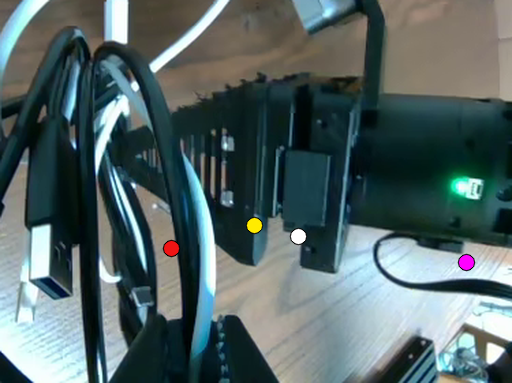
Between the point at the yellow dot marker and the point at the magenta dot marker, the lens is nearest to the point at the yellow dot marker.
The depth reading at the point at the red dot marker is 32.8 cm.
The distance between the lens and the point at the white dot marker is 43.5 cm.
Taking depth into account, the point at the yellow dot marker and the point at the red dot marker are 18.4 cm apart.
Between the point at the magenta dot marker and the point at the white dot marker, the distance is 39.4 cm.
